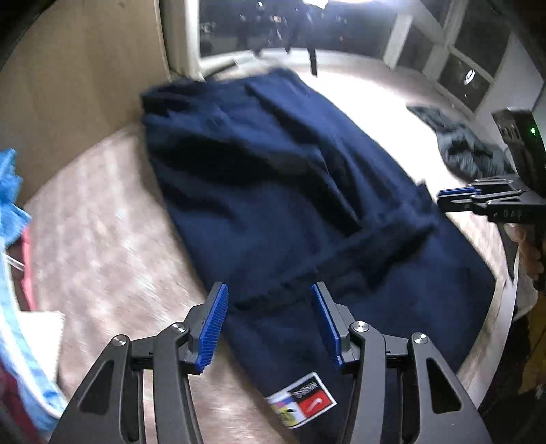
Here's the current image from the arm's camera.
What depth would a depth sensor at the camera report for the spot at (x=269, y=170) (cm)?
About 16.8 centimetres.

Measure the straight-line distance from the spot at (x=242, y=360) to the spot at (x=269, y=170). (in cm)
About 14.1 centimetres.

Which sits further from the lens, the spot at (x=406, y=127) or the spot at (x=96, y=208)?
The spot at (x=406, y=127).

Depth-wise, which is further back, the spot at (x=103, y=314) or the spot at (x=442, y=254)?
The spot at (x=442, y=254).

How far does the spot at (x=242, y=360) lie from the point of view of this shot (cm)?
About 10.5 centimetres.

